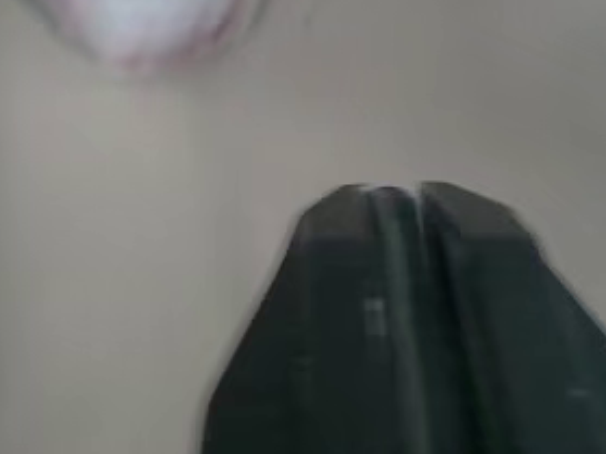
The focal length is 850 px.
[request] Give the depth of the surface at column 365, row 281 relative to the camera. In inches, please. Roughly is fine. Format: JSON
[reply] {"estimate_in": 3}
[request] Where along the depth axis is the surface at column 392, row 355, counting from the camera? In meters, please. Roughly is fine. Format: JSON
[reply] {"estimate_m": 0.06}
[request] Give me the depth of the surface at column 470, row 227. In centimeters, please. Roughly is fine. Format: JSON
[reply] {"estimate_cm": 8}
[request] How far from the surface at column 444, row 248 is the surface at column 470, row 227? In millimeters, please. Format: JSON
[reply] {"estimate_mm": 4}
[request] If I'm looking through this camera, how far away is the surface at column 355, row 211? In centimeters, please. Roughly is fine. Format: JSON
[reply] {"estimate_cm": 8}
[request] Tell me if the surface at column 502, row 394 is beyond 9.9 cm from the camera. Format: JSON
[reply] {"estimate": false}
